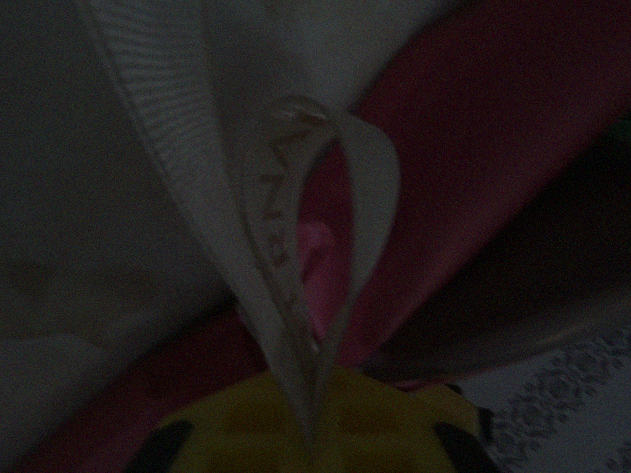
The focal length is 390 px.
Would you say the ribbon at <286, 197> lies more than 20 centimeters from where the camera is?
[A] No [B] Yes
A
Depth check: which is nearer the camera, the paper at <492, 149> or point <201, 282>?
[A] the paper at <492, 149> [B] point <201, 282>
A
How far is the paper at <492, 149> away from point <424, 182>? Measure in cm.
1.7 centimeters.
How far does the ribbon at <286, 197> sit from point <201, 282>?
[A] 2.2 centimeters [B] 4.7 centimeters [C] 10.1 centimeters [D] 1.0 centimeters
B
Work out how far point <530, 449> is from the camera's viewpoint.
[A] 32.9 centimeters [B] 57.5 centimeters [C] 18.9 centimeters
B
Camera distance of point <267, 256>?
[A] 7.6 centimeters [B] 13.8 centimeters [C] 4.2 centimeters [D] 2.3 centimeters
A
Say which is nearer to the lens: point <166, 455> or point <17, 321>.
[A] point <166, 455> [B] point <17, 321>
A
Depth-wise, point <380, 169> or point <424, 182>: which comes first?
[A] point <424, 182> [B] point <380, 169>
B
